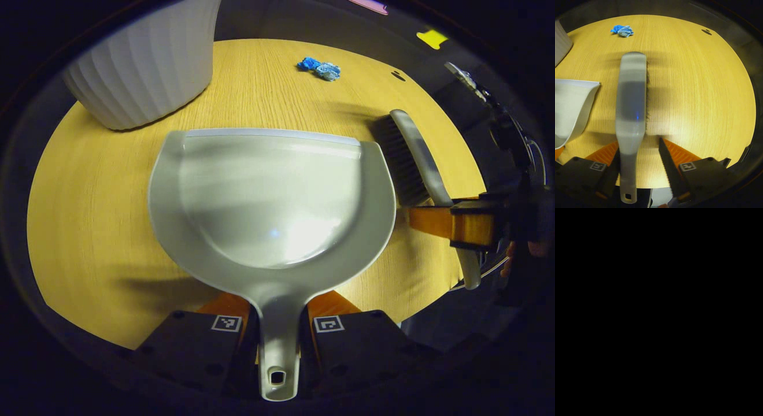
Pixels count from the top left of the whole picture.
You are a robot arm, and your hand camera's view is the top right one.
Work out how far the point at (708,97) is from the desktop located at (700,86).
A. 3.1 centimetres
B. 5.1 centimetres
A
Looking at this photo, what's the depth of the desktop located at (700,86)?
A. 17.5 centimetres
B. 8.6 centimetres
A
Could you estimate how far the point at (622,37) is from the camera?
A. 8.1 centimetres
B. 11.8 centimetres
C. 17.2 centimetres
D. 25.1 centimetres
C
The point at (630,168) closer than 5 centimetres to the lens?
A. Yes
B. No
B
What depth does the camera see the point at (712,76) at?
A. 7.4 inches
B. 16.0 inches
A
